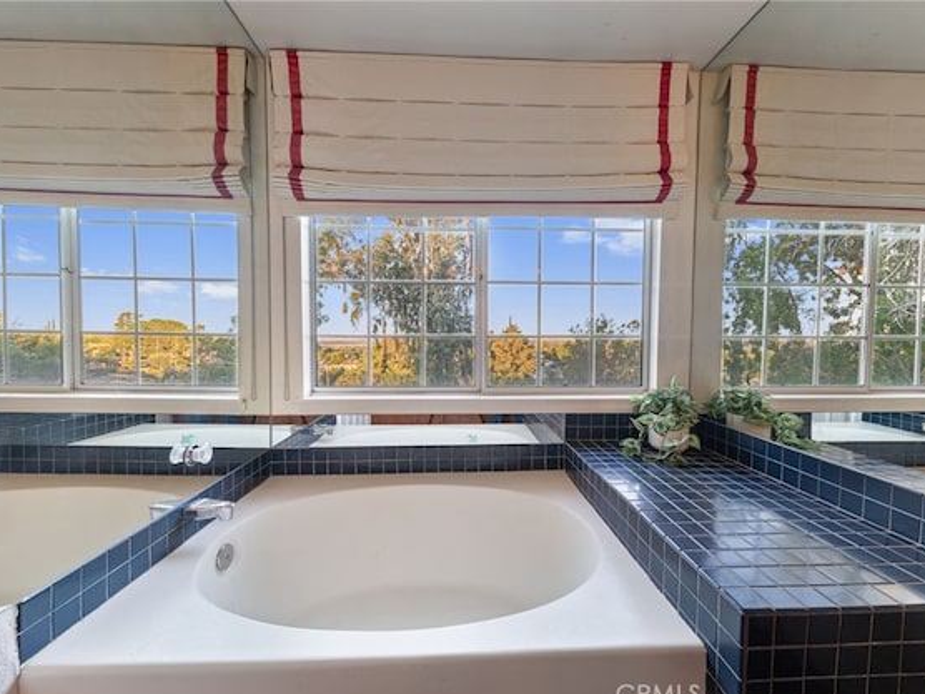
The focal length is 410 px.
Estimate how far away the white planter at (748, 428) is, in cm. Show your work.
Edge pixels: (725, 418), (771, 433)
Actual size ≈ 17.2 cm
Size in pixels = sqrt((771 - 725)^2 + (433 - 418)^2) = 48 px
Distance from the camera = focal length * actual size / size in pixels = 410 * 17.2 / 48 = 146.9 cm
